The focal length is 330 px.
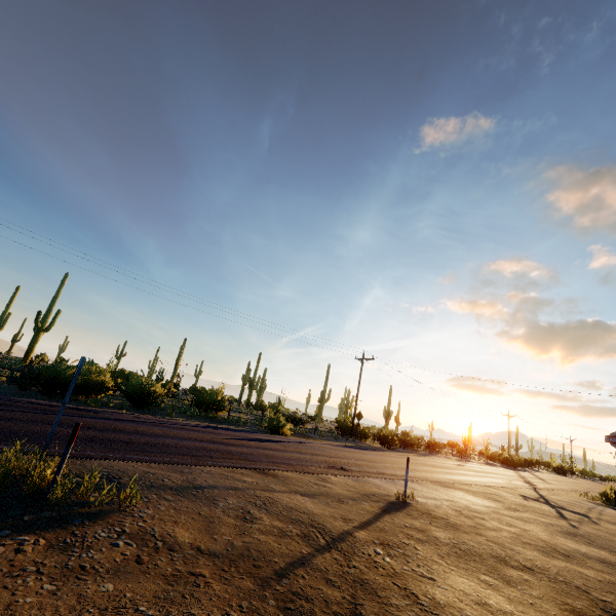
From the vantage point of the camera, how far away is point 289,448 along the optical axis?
46.9ft

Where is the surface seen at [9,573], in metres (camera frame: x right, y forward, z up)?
(-2.55, 2.78, -2.28)

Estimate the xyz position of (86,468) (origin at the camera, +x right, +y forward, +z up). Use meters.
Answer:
(-3.89, 5.71, -2.85)

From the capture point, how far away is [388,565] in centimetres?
483

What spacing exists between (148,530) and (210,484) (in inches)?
97.6

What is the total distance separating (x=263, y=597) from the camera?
131 inches

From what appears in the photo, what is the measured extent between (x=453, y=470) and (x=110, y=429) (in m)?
20.3

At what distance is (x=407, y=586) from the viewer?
4.23 m

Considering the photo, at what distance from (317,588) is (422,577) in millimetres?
1896

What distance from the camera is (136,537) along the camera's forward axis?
3.84 m

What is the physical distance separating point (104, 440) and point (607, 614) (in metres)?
9.86

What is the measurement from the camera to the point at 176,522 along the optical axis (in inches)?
175

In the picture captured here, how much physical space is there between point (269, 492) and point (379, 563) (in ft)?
8.85

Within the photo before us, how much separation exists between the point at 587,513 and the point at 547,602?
1505cm

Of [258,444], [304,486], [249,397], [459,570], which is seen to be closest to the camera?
[459,570]

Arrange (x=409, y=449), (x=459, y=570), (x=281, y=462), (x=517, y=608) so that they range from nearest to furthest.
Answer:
(x=517, y=608), (x=459, y=570), (x=281, y=462), (x=409, y=449)

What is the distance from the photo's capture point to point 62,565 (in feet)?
10.1

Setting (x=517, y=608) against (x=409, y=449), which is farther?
(x=409, y=449)

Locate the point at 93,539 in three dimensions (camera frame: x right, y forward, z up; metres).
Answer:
(-2.34, 3.58, -2.55)

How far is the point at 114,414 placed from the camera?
13079 millimetres

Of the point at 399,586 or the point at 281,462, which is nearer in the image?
the point at 399,586

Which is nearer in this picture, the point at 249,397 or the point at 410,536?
the point at 410,536

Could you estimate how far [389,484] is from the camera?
37.0 ft
